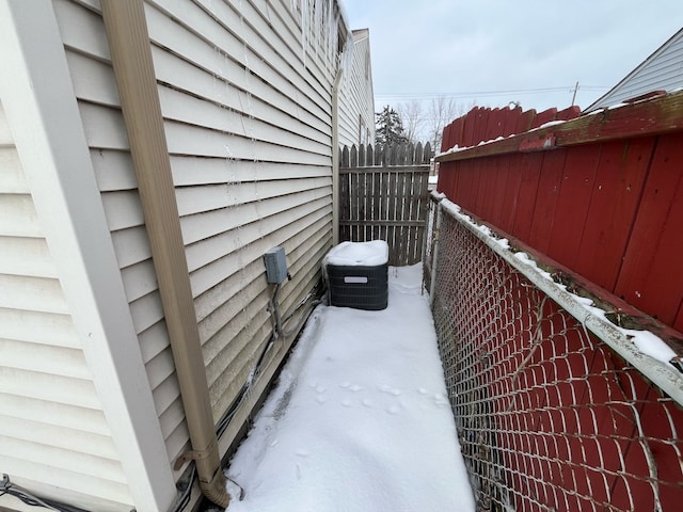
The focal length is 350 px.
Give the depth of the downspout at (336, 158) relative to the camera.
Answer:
4.42 meters
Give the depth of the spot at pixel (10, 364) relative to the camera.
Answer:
1.62 meters
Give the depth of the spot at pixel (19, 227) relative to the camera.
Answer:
1.44 meters
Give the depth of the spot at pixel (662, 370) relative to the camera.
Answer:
1.08 meters
